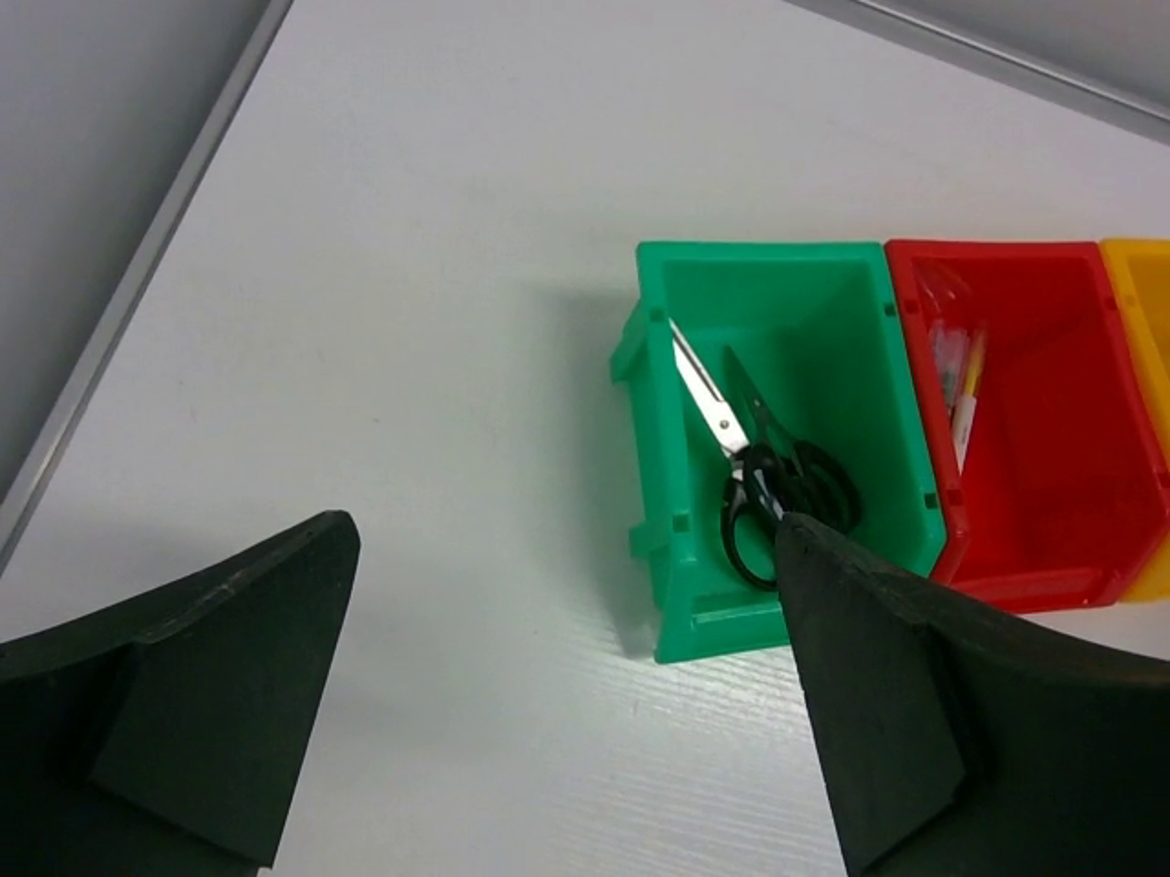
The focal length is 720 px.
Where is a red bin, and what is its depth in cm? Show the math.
Location: (1057, 503)
Opposite edges: (1010, 244), (1064, 607)
Apparent size = sqrt((1064 - 1010)^2 + (607 - 244)^2) = 367 px
Physical size: about 17.4 cm
Distance = focal length * physical size / apparent size = 720 * 17.4 / 367 = 34.1 cm
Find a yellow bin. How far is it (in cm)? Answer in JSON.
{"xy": [1139, 264], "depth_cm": 34.9}
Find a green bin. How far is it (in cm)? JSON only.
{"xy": [807, 311], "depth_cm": 35.7}
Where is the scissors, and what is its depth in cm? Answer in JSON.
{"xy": [781, 474], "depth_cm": 33.1}
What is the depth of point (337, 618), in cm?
14.0
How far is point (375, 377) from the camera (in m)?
0.344
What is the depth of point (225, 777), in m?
0.097
